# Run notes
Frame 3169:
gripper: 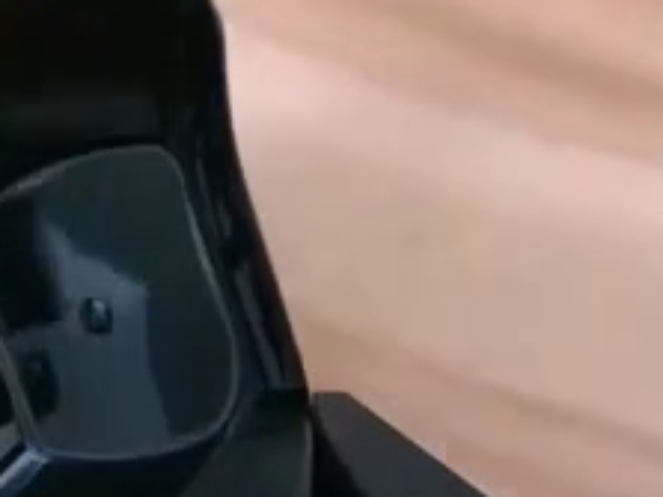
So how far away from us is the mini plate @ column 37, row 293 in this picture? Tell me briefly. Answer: Estimated at 13.3 cm.
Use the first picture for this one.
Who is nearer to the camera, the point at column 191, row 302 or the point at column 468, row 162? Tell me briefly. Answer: That's the point at column 191, row 302.
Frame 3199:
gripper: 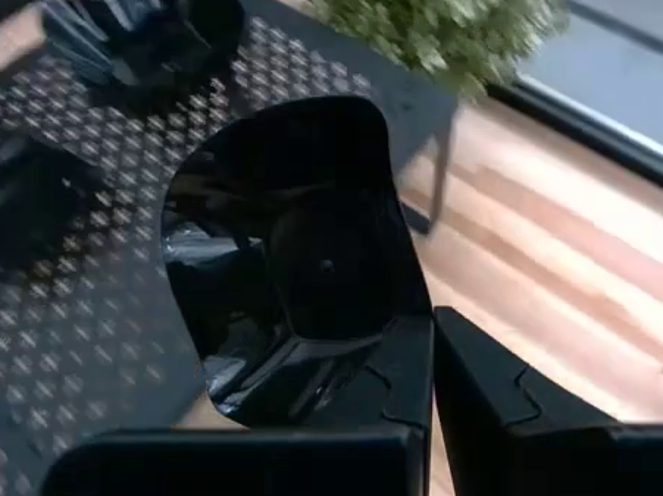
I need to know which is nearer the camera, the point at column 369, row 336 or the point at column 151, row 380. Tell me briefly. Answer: The point at column 369, row 336, it seems.
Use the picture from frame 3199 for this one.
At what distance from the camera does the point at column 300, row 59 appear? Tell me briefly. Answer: Looks like 27.7 cm.
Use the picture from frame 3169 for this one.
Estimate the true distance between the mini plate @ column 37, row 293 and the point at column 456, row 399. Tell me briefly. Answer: roughly 9.8 cm
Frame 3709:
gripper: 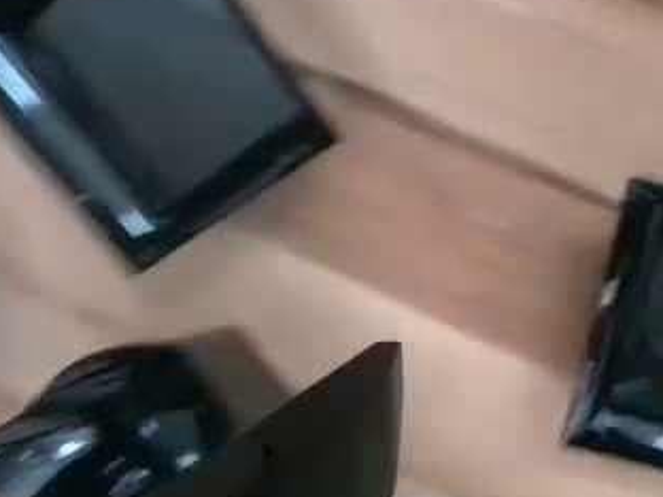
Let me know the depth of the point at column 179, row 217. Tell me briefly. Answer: Maybe 15.7 cm.
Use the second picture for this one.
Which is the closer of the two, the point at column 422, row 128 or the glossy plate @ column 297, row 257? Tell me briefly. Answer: It looks like the glossy plate @ column 297, row 257 is nearer.
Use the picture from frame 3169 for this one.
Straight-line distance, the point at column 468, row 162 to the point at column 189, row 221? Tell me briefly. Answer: It comes to 8.5 cm.
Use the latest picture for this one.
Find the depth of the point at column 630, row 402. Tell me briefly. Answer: It's roughly 14.2 cm from the lens.
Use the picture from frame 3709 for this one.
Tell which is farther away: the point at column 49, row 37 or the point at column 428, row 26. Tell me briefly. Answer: The point at column 49, row 37, by depth.
